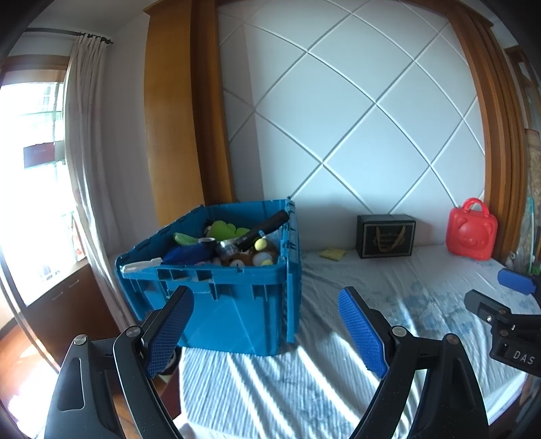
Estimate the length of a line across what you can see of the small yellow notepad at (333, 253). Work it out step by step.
Actual span ≈ 10.3 cm
Edge pixels: (323, 250), (343, 256)
Span in the image = √((343 − 323)² + (256 − 250)²) = 21 px
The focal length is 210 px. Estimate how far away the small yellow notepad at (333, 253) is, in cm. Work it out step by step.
Depth = focal length × actual span ÷ span in the image = 210 × 10.3 ÷ 21 = 103.0 cm
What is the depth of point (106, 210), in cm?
116.5
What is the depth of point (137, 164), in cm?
112.9
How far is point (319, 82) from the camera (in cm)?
78.1
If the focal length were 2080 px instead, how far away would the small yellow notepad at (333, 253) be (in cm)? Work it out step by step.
Depth = focal length × actual span ÷ span in the image = 2080 × 10.3 ÷ 21 = 1020.2 cm
